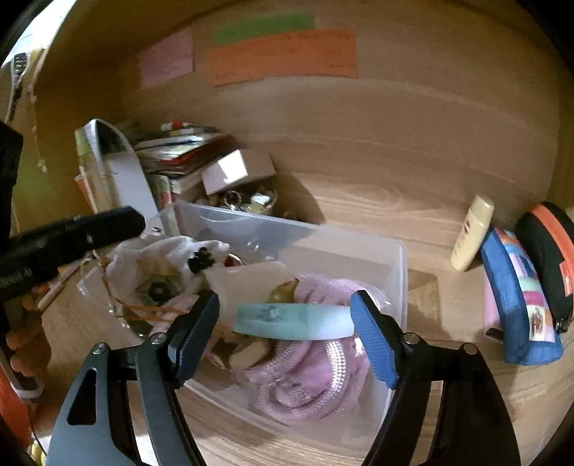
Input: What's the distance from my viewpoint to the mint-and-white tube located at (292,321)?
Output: 12.2 cm.
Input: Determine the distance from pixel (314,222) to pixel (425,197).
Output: 16.6 cm.
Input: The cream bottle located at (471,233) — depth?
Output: 19.3 cm.
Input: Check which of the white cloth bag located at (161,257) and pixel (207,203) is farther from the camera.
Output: Pixel (207,203).
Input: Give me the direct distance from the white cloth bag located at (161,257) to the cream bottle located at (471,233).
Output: 33.2 cm.
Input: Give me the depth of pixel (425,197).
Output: 24.4 cm.
